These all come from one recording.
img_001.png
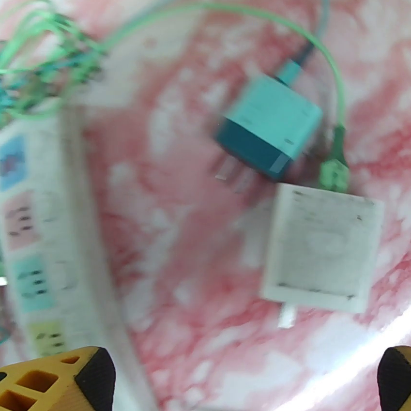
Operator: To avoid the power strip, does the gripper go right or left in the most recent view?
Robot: right
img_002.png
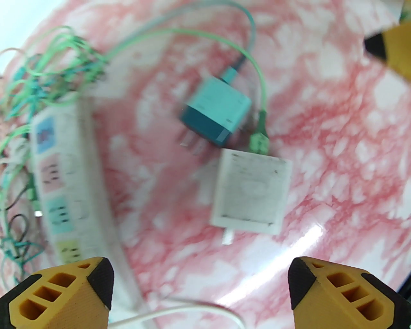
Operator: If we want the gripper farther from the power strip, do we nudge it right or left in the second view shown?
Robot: right
